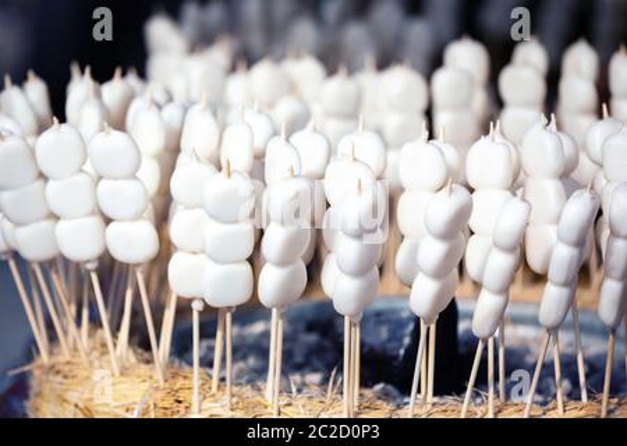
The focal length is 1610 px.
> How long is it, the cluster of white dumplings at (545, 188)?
0.12 m
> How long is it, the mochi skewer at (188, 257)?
0.19 m
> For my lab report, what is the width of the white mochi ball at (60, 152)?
0.04 m
